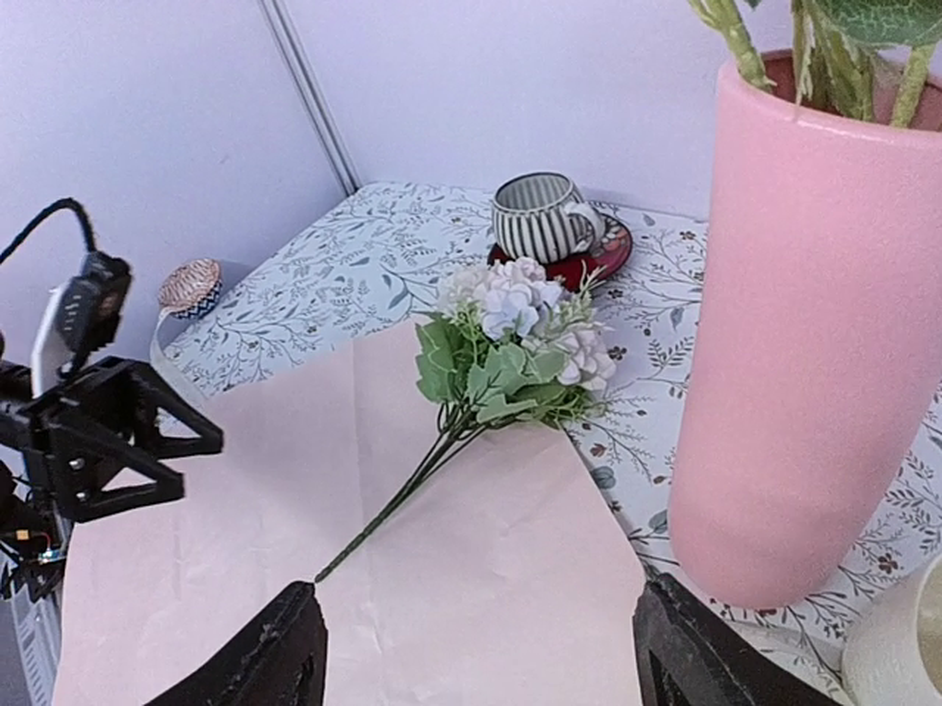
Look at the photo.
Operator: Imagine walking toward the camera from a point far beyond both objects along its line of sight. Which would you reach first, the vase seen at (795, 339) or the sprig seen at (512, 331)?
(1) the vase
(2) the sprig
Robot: (2)
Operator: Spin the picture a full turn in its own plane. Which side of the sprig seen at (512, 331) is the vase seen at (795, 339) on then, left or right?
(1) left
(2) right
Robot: (2)
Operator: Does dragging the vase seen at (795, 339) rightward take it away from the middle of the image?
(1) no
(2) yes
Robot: (2)
